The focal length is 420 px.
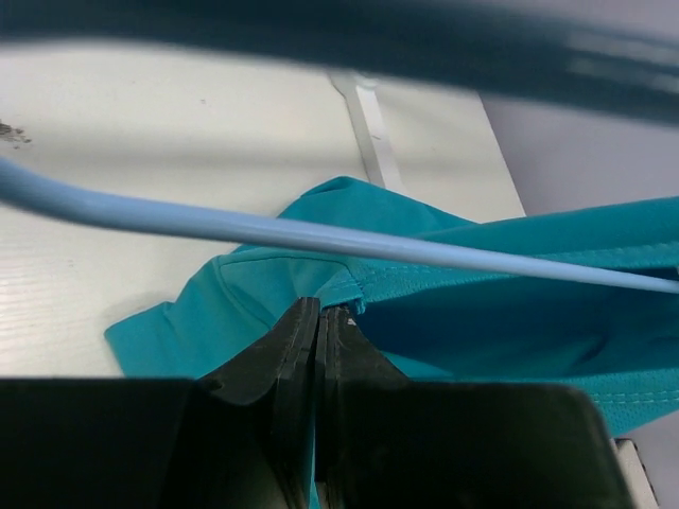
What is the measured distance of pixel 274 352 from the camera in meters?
0.093

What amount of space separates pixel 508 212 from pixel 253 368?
0.592 meters

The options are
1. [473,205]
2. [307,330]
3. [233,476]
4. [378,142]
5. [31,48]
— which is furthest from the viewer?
[473,205]

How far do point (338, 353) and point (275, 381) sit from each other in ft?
0.059

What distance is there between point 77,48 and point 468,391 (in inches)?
14.47

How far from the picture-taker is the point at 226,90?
14.34 inches

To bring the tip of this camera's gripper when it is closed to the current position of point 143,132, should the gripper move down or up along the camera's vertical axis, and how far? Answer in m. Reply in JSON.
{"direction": "up", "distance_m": 0.113}

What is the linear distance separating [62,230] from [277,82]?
246mm

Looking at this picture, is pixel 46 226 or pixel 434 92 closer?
pixel 46 226

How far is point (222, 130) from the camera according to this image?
0.348m

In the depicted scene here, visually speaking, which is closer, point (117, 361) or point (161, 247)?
point (117, 361)

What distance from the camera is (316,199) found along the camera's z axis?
0.370 metres

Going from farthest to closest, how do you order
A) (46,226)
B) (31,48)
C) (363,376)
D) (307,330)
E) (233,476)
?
(31,48)
(46,226)
(307,330)
(363,376)
(233,476)

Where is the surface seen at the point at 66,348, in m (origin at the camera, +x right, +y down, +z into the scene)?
(-0.155, 0.050, 0.236)

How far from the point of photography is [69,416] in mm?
32

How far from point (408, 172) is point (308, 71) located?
0.519 ft

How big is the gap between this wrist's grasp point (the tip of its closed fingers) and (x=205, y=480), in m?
0.104

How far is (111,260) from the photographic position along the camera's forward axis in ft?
0.871

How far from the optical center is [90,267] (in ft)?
0.843

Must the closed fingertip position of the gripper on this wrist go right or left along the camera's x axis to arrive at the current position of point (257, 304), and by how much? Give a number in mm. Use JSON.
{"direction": "left", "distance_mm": 44}

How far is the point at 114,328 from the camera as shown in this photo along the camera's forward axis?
9.92 inches

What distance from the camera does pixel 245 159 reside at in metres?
0.353

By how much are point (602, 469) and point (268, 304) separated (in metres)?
0.235

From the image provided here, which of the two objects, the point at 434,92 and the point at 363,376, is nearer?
the point at 363,376

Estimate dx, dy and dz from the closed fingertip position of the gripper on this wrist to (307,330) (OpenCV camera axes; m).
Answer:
(-0.002, 0.001, -0.039)

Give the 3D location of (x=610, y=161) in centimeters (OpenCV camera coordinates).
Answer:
(39.3, -14.2, 58.6)

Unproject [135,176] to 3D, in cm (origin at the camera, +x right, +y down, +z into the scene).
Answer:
(-14.2, -6.0, 29.2)
